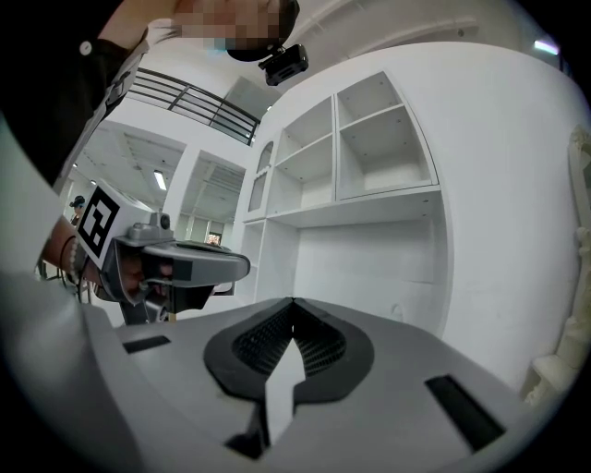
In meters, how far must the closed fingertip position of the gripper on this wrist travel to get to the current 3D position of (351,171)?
0.547

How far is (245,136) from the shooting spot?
2210 millimetres

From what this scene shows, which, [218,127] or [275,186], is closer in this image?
[275,186]

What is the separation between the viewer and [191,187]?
3.064 meters

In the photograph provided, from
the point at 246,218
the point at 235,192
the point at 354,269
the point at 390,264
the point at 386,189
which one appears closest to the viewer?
the point at 386,189

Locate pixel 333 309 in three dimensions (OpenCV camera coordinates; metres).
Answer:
(0.027, 0.054, 0.089)

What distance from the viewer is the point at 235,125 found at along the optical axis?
6.961ft

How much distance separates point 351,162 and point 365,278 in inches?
19.56

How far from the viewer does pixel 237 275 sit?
13.7 cm

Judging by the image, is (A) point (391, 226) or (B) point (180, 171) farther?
(B) point (180, 171)

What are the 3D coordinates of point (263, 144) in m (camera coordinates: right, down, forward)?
(-0.250, -0.687, 0.960)

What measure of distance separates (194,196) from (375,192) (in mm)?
4717

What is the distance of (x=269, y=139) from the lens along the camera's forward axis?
90.4cm

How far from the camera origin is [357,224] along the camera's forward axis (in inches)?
24.70

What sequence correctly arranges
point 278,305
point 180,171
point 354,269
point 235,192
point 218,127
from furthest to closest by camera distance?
point 235,192, point 218,127, point 180,171, point 354,269, point 278,305

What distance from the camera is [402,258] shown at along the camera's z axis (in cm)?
46.2

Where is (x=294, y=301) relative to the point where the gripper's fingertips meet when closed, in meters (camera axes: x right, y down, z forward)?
(0.006, 0.000, -0.005)

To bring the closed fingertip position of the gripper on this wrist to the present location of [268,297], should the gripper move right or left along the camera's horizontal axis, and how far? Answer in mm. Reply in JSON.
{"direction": "left", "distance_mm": 141}

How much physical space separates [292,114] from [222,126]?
1719 millimetres

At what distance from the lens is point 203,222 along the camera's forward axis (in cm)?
514.9

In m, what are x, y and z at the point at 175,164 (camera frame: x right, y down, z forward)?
(-2.373, -1.350, 2.082)

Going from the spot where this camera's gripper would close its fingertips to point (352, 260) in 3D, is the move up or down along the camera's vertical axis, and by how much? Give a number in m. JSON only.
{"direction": "down", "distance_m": 0.076}

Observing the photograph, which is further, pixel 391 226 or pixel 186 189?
pixel 186 189

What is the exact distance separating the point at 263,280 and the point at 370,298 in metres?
0.513

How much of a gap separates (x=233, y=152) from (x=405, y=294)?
2.560 metres

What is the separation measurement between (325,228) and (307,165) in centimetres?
36.4

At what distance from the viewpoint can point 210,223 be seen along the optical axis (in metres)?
5.281
